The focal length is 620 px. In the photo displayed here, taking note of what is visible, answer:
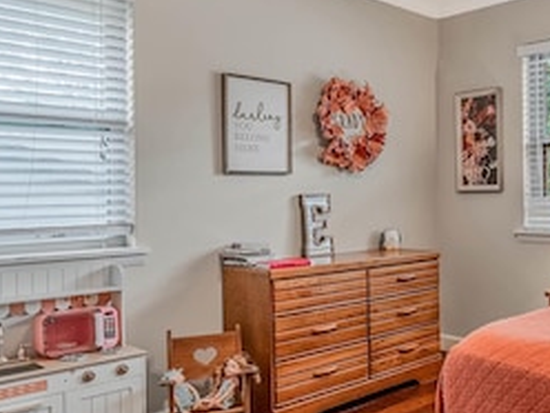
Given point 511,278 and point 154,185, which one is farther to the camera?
point 511,278

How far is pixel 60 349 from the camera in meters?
2.86

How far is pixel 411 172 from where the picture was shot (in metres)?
4.09

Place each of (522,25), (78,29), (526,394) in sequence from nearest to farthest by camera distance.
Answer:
(526,394) < (78,29) < (522,25)

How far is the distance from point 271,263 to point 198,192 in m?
0.50

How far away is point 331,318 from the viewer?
315cm

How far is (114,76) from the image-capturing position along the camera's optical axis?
3079 millimetres

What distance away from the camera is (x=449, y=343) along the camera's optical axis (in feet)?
13.5

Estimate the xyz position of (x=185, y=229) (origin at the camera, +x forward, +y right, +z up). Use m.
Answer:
(3.22, -0.39, -0.11)

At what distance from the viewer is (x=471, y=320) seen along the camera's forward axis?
3.99 m

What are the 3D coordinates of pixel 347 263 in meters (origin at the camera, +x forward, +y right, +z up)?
(3.23, 0.39, -0.30)

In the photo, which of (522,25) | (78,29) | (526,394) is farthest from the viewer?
(522,25)

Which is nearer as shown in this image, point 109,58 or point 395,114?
point 109,58

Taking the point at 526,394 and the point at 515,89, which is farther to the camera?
the point at 515,89

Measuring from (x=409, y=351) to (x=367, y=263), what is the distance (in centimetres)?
62

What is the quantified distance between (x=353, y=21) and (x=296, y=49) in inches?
19.7

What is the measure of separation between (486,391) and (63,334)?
1.95 m

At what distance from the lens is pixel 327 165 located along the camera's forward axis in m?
3.68

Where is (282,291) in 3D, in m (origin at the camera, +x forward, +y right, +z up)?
(2.98, 0.06, -0.40)

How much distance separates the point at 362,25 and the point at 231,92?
41.6 inches

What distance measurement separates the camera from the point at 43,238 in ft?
9.56

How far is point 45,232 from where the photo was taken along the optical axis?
2.91m

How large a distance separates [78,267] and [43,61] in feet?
2.87
